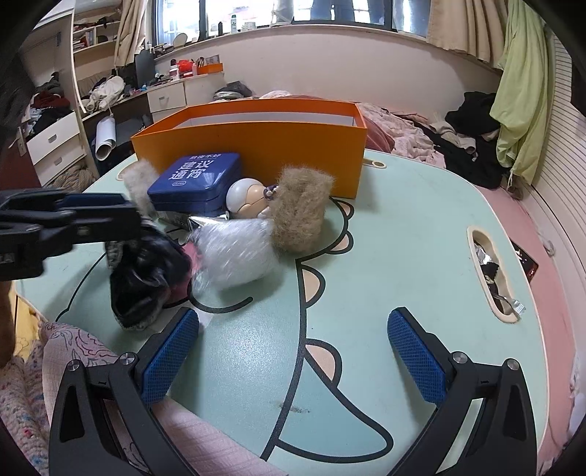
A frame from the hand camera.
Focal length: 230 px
> Do you think the brown fur puff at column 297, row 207 is narrow enough for the gripper fingers if they open to 0.08 m?
yes
> To bring the brown fur puff over to the orange box at column 320, row 134, does the robot need to move it down or up in the image?
up
